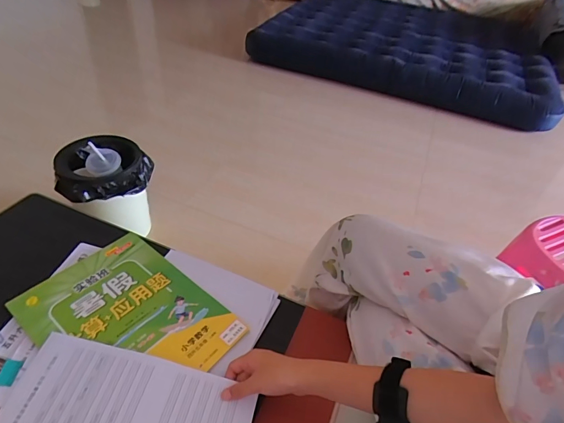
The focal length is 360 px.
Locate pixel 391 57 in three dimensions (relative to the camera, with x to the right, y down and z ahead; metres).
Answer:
(0.590, -0.830, 1.963)

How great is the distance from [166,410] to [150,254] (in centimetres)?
25.6

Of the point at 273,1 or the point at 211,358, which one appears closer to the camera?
the point at 211,358

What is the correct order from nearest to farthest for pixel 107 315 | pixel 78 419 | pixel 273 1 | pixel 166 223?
pixel 78 419, pixel 107 315, pixel 166 223, pixel 273 1

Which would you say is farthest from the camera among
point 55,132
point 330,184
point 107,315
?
point 55,132

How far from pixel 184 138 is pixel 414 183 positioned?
102.9 cm

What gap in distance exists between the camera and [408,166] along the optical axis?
151.3cm

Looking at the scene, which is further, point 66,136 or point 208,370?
point 66,136

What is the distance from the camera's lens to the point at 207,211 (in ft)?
4.038

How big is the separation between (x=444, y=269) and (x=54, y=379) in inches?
19.97

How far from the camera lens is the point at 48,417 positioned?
42.8 centimetres

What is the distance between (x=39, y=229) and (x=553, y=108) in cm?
213.7

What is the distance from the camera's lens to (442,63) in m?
1.967

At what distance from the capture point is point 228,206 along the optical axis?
125.5cm

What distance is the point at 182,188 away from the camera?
1.311m

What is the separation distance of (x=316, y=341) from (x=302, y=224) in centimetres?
72.9

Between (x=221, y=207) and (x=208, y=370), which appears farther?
(x=221, y=207)

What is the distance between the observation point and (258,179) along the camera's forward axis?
4.365ft

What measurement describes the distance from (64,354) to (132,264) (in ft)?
0.533

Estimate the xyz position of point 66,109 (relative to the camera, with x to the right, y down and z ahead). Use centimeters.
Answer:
(-91.1, -43.0, 153.8)

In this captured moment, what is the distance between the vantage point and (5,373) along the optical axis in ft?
1.522

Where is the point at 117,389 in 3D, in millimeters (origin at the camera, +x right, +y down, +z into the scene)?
(-202, 217, 446)

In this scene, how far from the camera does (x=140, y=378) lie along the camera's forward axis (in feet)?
1.483
